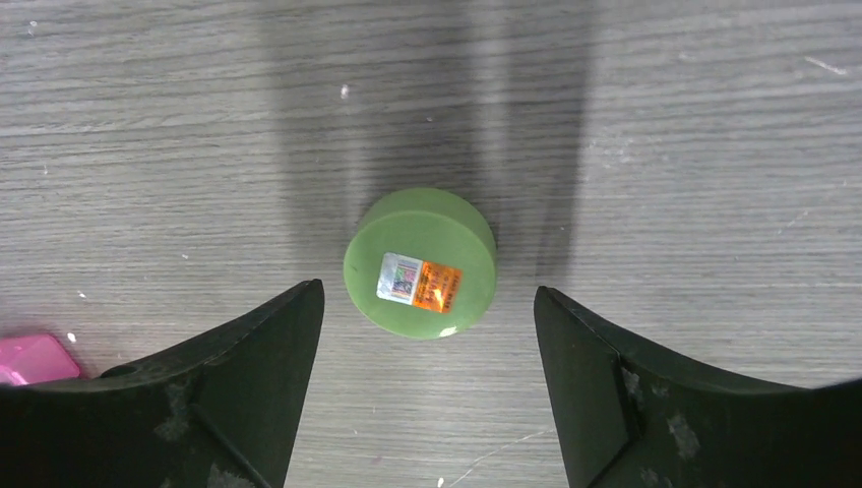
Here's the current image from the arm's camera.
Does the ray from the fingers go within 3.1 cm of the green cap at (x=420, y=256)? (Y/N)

Y

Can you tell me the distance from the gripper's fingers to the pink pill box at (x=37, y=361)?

About 17.2 cm from the pink pill box at (x=37, y=361).

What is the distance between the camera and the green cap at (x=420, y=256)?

Roughly 13.6 cm from the viewpoint.

